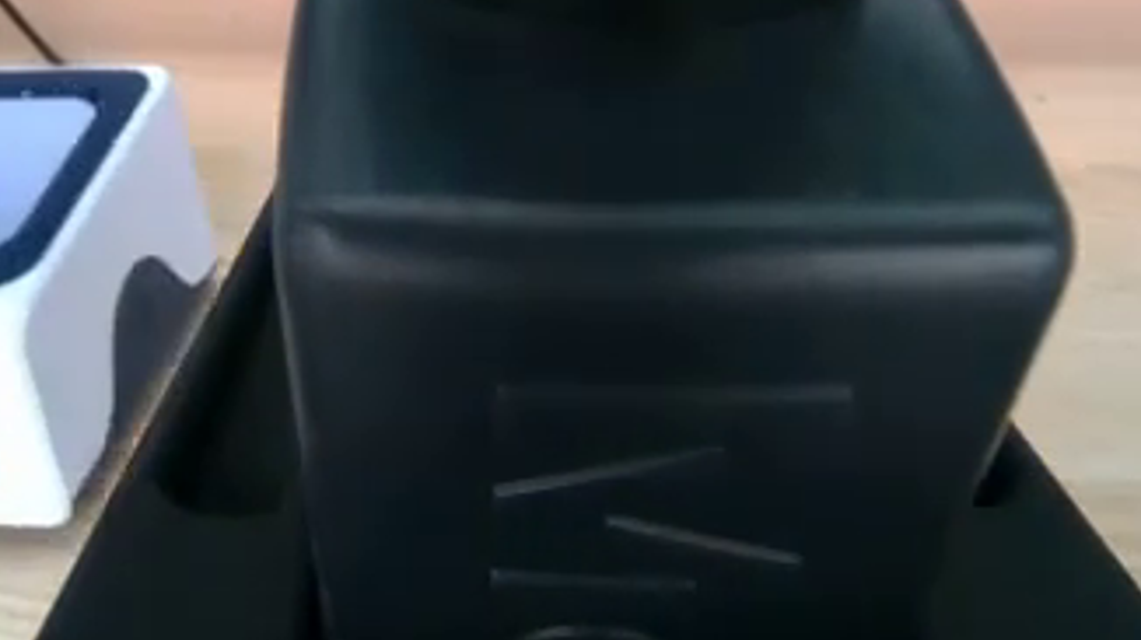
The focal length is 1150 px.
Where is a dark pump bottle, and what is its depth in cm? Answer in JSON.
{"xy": [673, 215], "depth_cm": 5.4}
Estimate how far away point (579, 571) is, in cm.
6.6
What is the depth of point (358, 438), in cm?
6.0
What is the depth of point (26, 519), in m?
0.262
